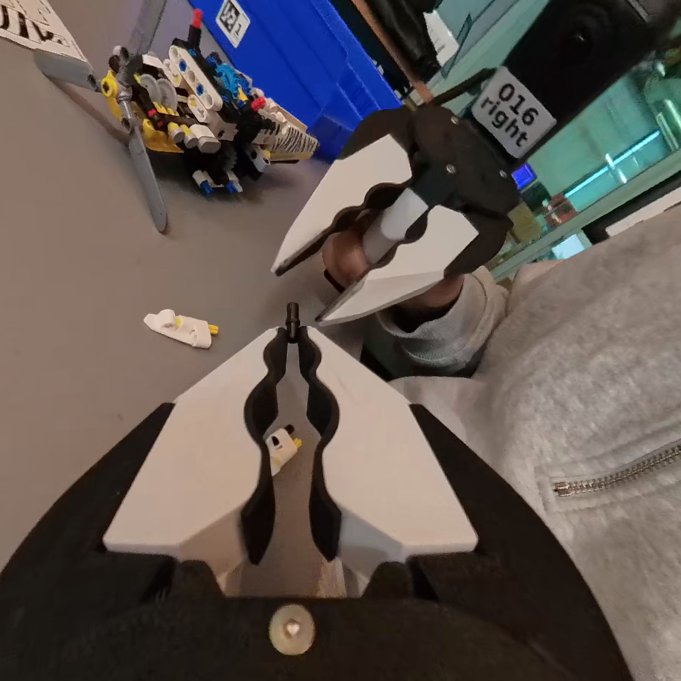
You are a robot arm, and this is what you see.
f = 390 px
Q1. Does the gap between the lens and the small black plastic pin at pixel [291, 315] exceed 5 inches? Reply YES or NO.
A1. YES.

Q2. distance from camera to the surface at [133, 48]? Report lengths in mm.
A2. Its depth is about 178 millimetres.

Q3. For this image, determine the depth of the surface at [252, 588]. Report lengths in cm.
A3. It's 14.0 centimetres away.

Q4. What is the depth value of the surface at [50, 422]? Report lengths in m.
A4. Roughly 0.118 metres.

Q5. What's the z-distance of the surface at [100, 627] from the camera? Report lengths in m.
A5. 0.044 metres or so.

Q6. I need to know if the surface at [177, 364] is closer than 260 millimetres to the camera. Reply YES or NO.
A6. YES.

